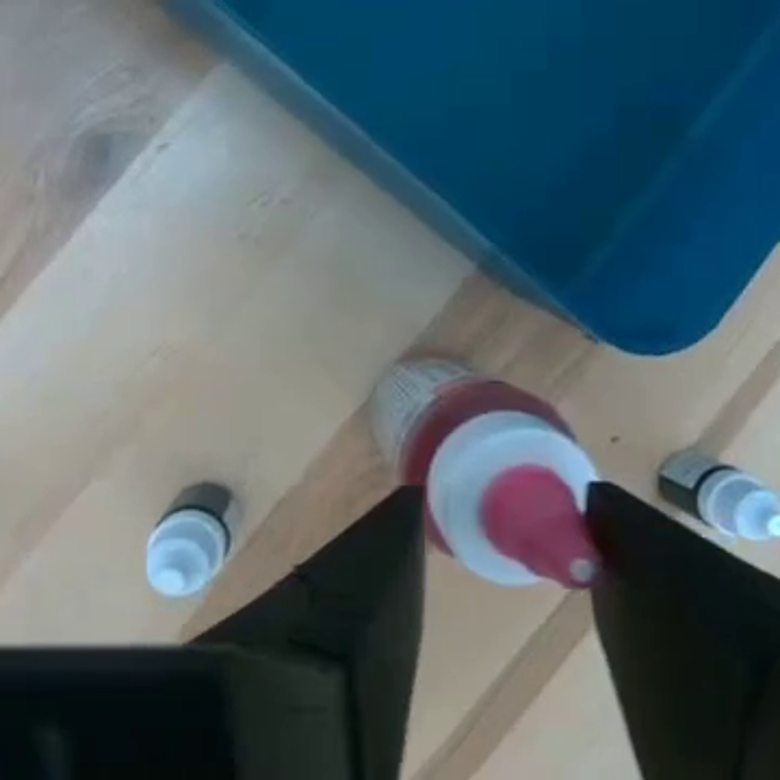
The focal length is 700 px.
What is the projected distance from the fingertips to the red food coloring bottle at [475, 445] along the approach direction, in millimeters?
~8 millimeters
